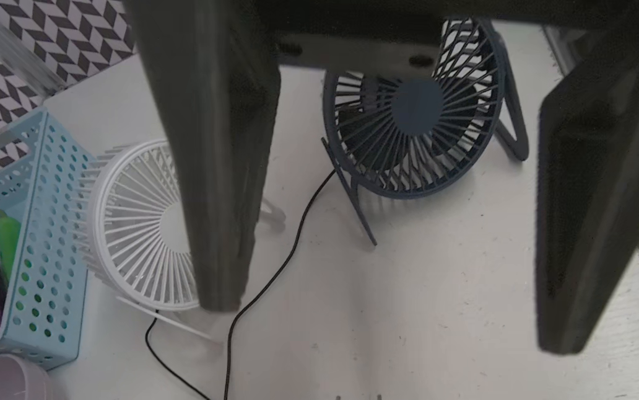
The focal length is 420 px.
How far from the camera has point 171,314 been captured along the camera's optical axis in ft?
1.28

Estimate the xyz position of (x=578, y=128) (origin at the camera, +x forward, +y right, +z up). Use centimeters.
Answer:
(9.0, 5.3, 1.3)

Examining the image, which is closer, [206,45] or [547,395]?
[206,45]

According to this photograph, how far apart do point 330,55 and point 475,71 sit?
9.07 inches

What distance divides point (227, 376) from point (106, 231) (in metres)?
0.14

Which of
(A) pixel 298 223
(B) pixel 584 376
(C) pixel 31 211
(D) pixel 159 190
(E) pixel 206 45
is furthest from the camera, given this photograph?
(C) pixel 31 211

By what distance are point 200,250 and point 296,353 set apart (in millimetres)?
263

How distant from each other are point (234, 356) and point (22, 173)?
420 millimetres

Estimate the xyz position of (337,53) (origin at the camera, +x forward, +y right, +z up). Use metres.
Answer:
(0.104, 0.004, 0.030)

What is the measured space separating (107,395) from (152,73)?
15.74 inches

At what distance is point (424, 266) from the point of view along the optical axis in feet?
1.06

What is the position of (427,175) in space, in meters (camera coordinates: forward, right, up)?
(0.320, 0.081, 0.014)

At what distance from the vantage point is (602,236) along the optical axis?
7.6 cm

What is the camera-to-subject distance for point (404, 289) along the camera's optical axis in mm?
321

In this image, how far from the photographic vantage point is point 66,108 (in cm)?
67.4

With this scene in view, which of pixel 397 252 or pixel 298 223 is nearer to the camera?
pixel 397 252

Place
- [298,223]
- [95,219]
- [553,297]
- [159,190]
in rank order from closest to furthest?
[553,297] → [95,219] → [159,190] → [298,223]

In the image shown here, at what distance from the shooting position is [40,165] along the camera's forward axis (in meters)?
0.47

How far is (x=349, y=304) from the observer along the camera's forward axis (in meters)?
0.33

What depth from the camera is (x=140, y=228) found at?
0.31 metres

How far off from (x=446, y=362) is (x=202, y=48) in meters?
0.27

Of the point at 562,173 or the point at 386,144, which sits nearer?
the point at 562,173

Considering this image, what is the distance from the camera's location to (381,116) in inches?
11.91
